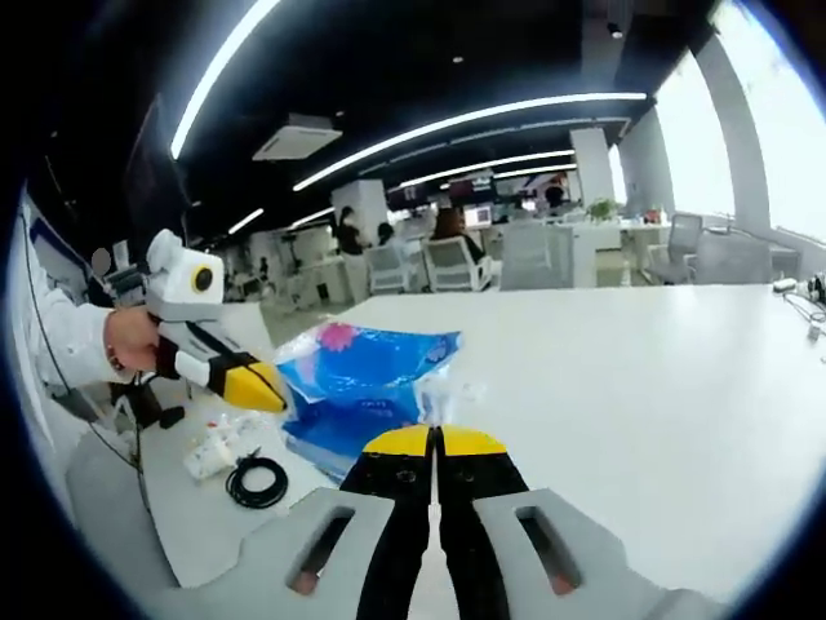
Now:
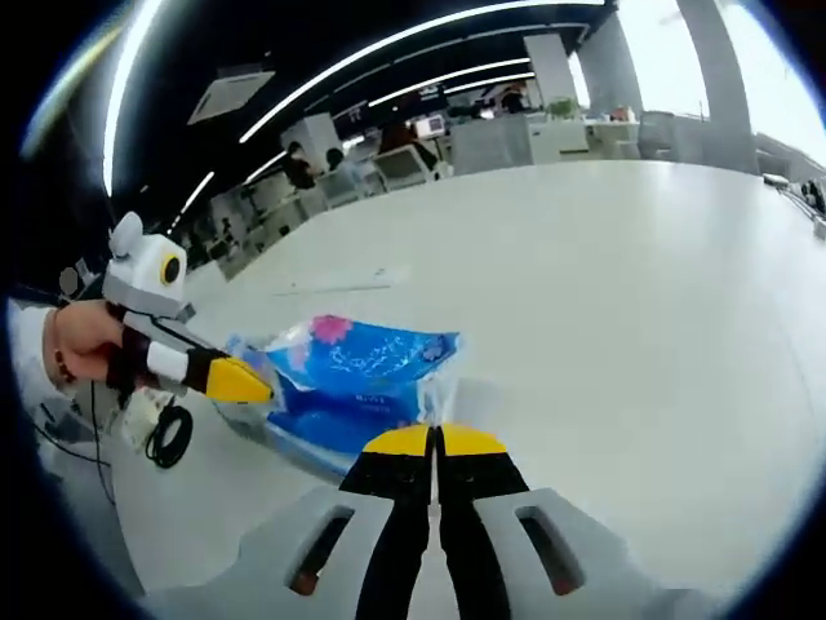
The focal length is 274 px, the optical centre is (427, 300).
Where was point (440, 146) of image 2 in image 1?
[485, 238]
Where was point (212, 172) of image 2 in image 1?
[261, 209]
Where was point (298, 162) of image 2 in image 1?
[349, 228]
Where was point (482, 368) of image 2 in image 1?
[544, 466]
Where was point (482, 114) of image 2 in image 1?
[524, 204]
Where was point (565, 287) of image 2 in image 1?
[596, 417]
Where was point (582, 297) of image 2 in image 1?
[606, 425]
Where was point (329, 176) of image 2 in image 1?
[378, 250]
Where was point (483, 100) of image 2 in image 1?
[526, 190]
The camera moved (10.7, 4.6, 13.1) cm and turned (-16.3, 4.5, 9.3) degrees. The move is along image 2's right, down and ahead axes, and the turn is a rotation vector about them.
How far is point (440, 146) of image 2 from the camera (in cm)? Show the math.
In image 1: (485, 238)
Lens distortion: too large to triangulate
Depth by eye ≈ 278.3 cm
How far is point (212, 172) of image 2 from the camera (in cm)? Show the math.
In image 1: (261, 209)
Lens distortion: too large to triangulate
Depth by eye ≈ 358.7 cm
